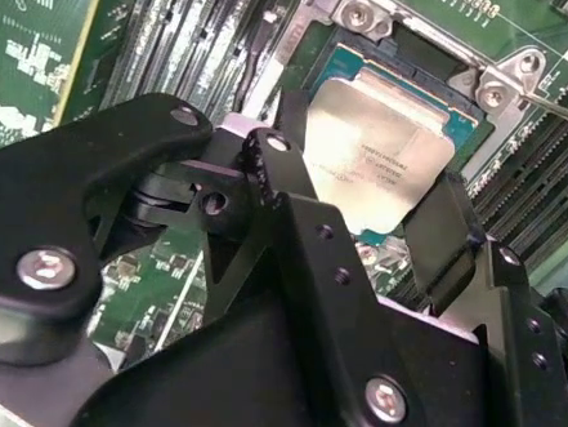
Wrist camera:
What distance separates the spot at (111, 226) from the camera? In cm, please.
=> ~9.8 cm
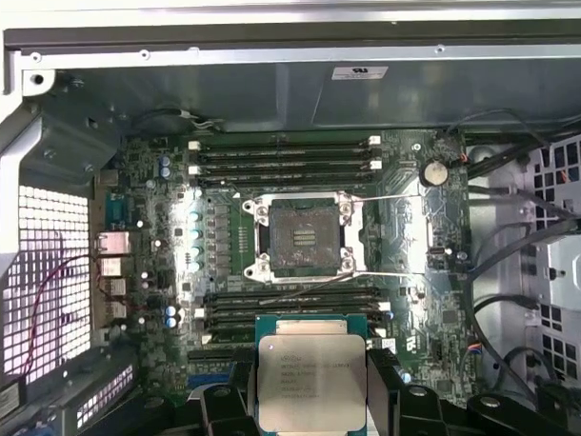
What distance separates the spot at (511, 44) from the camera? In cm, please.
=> ~17.8 cm
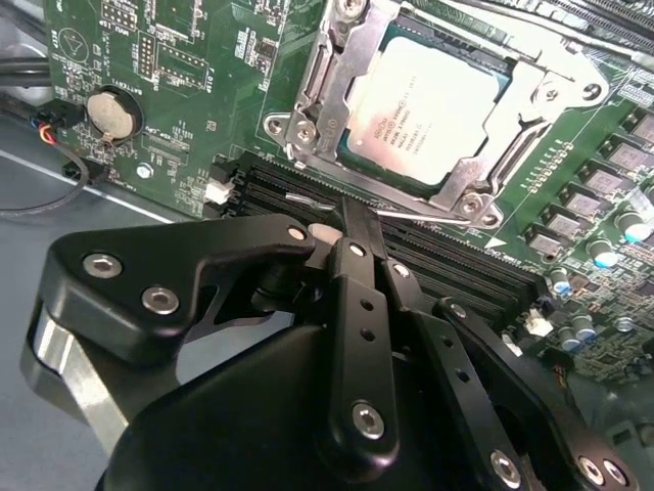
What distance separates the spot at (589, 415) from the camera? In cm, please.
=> ~19.4 cm
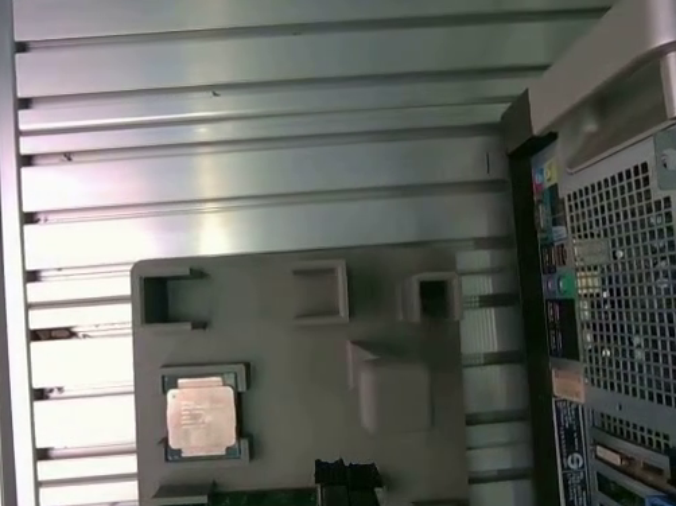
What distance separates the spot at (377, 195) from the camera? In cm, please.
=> ~37.2 cm
